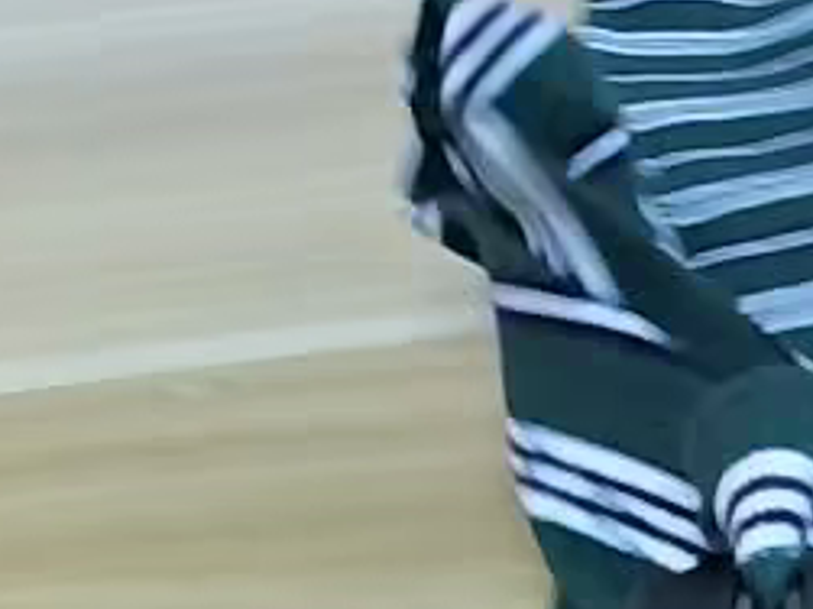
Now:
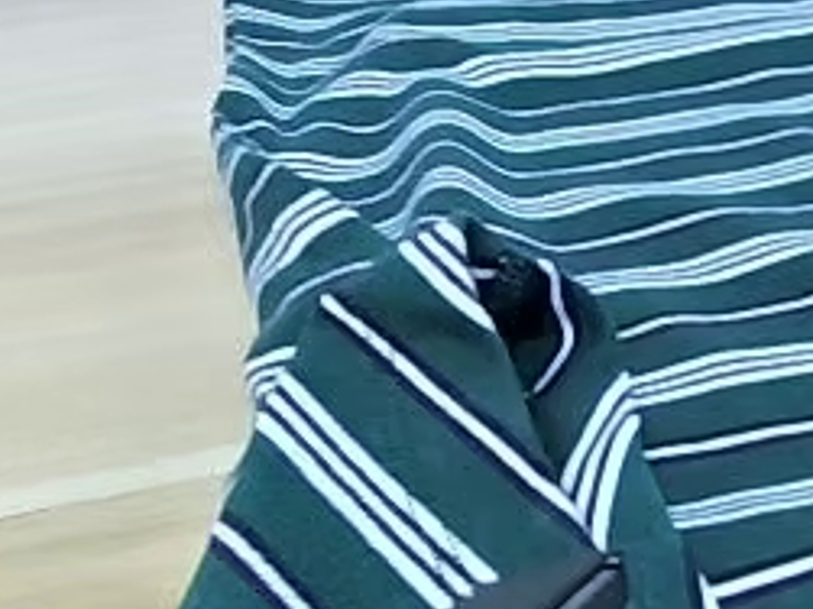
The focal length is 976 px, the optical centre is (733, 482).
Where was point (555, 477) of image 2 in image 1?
moved
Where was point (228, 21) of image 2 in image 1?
out of view
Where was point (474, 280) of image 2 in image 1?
moved
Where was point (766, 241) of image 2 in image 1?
out of view
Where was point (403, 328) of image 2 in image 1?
moved
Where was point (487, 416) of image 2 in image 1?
moved
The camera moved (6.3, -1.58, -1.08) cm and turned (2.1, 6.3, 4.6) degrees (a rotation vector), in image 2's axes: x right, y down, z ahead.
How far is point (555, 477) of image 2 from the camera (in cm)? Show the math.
Same point in image 1: it moved, so can't triangulate
Estimated depth ≈ 14.9 cm
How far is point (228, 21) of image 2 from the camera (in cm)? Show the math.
Same point in image 1: out of view, so can't triangulate
Estimated depth ≈ 28.7 cm
